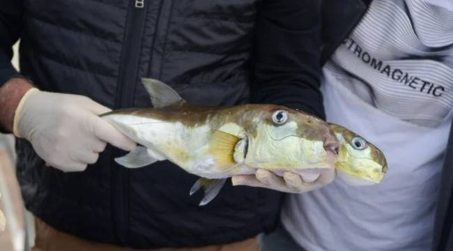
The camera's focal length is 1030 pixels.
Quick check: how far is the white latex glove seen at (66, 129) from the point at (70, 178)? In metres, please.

about 0.14 m

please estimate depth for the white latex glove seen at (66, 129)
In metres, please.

about 1.48 m

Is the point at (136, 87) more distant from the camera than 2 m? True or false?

false

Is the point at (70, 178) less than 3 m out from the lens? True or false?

true

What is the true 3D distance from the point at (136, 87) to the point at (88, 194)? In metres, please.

about 0.20 m

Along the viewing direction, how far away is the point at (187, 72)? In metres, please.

about 1.55 m

